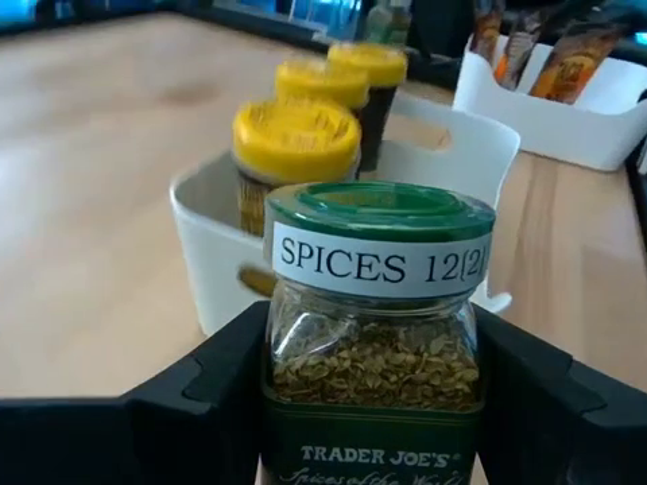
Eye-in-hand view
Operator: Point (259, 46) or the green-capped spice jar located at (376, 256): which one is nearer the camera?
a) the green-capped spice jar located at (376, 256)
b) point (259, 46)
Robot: a) the green-capped spice jar located at (376, 256)
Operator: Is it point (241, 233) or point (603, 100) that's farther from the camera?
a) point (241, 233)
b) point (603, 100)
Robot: b) point (603, 100)
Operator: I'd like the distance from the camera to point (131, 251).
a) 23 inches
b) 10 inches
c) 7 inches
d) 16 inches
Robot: b) 10 inches
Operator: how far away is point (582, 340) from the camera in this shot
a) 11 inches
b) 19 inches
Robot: a) 11 inches
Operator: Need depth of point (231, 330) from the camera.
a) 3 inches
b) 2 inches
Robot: a) 3 inches
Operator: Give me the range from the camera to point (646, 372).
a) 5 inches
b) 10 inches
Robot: b) 10 inches
